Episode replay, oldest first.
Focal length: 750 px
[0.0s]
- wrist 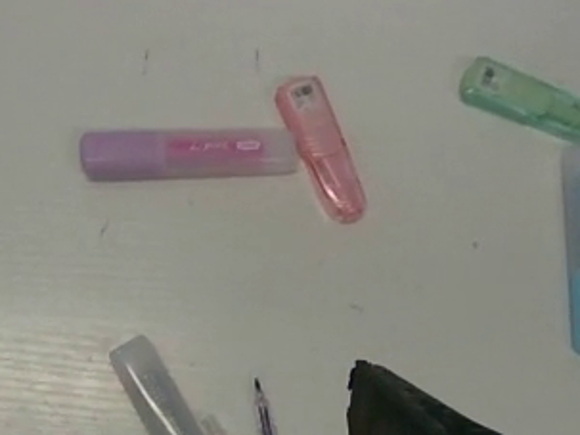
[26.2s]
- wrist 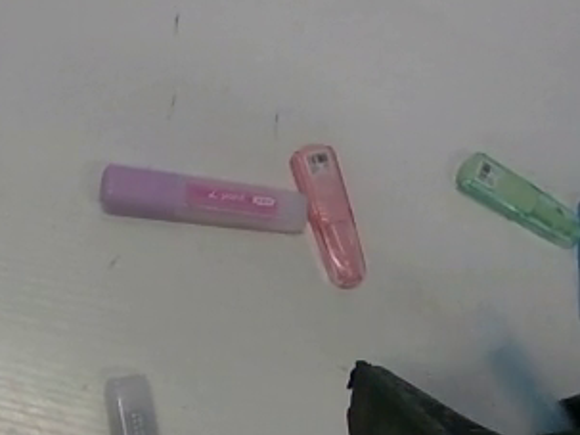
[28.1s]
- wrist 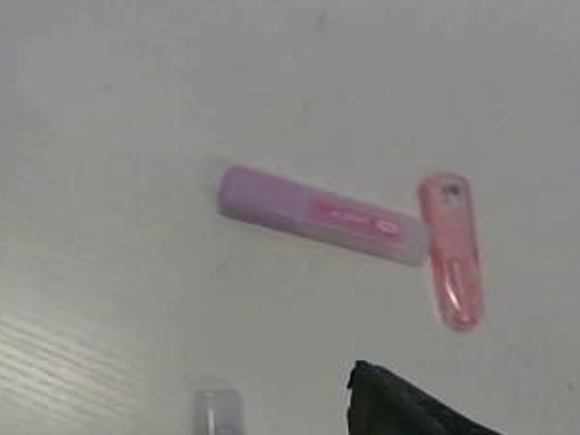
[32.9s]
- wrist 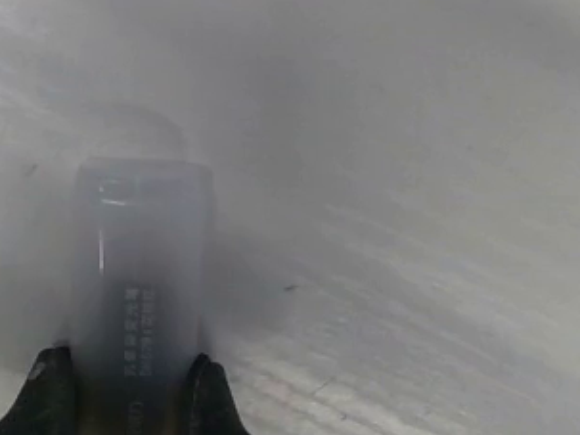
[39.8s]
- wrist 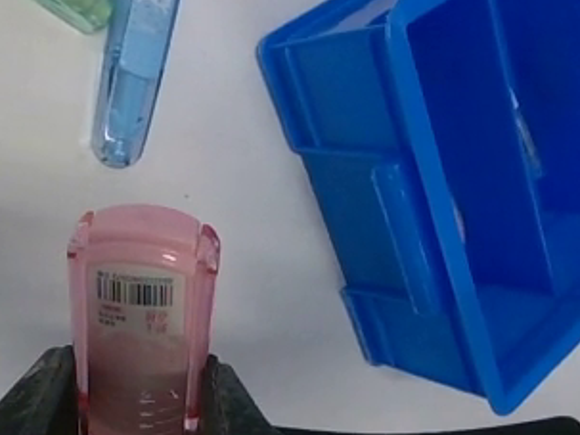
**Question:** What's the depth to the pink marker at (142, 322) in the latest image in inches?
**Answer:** The camera is 5.1 inches from the pink marker at (142, 322) in the latest image.

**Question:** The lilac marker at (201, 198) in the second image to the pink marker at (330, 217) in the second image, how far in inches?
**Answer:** roughly 3.0 inches

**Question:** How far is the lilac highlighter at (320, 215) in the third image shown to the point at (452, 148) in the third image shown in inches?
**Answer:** Around 4.0 inches, point to point.

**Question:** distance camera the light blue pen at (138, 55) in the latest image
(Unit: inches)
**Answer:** Somewhere near 11.9 inches.

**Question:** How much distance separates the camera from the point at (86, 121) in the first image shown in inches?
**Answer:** It's about 16.4 inches away.

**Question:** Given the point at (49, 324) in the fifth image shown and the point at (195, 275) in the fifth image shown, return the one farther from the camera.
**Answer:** The point at (49, 324) in the fifth image shown sits farther back.

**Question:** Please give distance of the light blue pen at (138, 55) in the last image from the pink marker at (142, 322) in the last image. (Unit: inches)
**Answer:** Around 7.6 inches.

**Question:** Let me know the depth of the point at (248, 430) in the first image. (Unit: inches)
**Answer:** About 15.1 inches.

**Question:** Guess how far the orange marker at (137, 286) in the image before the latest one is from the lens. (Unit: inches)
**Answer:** It's roughly 5.3 inches from the lens.

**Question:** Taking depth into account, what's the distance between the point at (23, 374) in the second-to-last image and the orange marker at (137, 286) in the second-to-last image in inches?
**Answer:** approx 1.2 inches

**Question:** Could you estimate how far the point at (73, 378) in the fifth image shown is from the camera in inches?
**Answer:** Roughly 5.1 inches.

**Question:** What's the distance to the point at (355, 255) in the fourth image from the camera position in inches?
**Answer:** That's 5.7 inches.

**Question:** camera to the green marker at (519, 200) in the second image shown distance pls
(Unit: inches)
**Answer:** The green marker at (519, 200) in the second image shown sits about 19.2 inches away.

